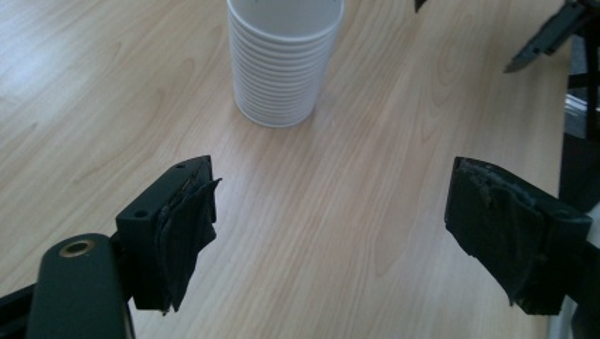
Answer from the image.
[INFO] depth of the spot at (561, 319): 0.22 m.
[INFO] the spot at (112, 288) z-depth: 0.05 m.
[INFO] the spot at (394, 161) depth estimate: 0.26 m.
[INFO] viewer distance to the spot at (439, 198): 0.25 m.
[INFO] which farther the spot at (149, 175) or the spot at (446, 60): The spot at (446, 60).
